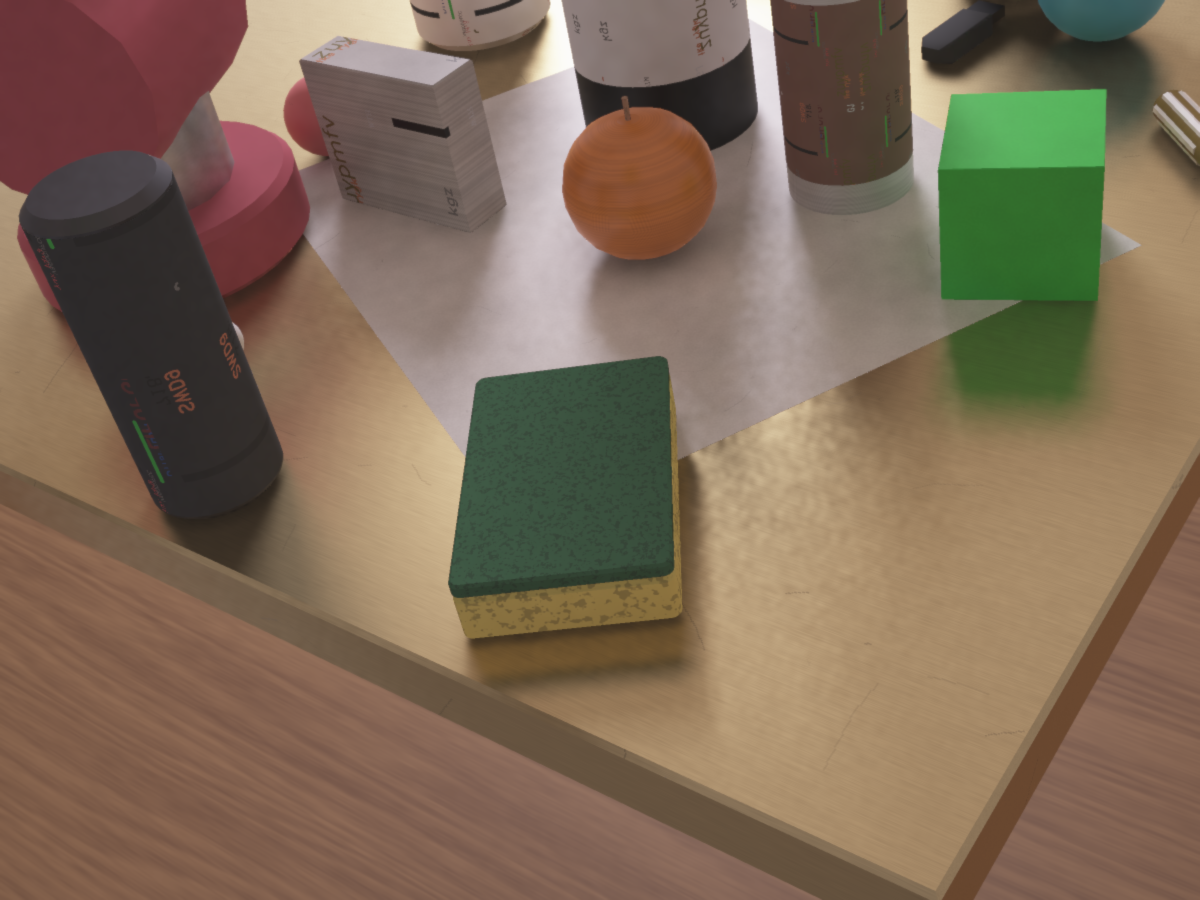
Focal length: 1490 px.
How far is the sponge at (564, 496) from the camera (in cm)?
50.8
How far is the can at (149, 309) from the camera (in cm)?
53.9
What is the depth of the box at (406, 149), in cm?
68.7
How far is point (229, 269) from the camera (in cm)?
68.4
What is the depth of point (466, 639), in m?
0.497
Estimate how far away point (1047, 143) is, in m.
0.561
